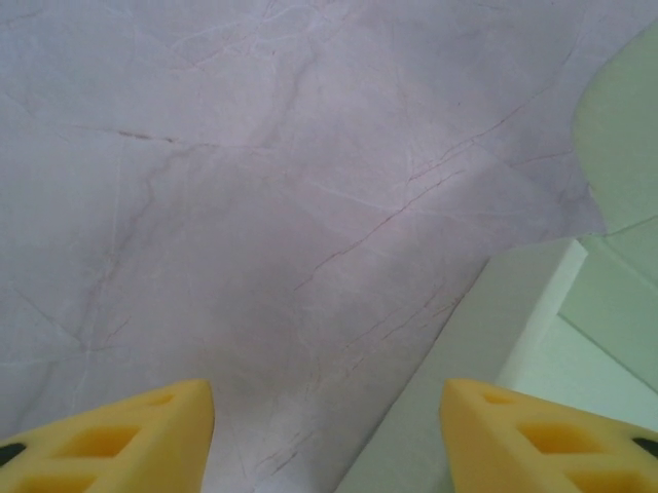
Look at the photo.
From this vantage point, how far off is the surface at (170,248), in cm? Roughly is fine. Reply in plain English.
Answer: In this image, the depth of the surface at (170,248) is roughly 13 centimetres.
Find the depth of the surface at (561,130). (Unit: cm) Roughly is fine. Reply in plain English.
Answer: The depth of the surface at (561,130) is 15 centimetres.
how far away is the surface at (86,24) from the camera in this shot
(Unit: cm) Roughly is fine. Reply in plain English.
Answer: The distance from the camera to the surface at (86,24) is 13 centimetres.
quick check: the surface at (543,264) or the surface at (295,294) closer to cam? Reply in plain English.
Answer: Between the surface at (543,264) and the surface at (295,294), the lens is nearest to the surface at (543,264).
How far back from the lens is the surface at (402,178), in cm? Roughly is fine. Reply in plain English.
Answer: The scene depth at the surface at (402,178) is 14 centimetres.
